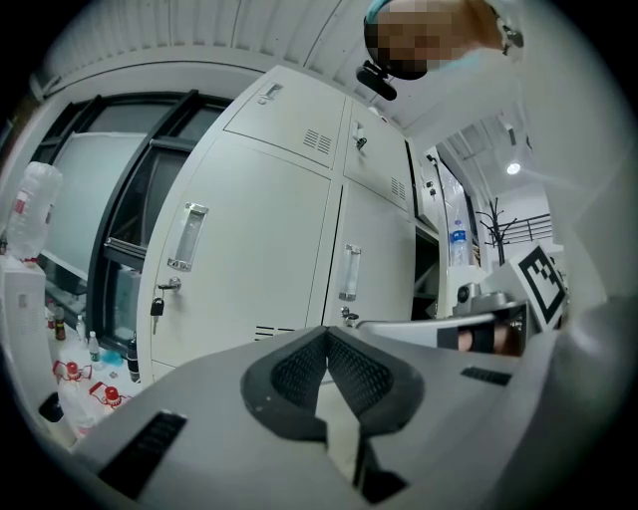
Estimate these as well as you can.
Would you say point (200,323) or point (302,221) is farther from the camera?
point (302,221)
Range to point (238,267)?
roughly 219mm
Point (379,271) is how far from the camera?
roughly 342mm
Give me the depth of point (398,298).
roughly 360mm
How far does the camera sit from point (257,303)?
roughly 224mm
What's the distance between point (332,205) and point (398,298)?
roughly 286mm
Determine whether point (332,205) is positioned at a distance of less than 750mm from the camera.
yes
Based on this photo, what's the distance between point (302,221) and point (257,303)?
roughly 163mm
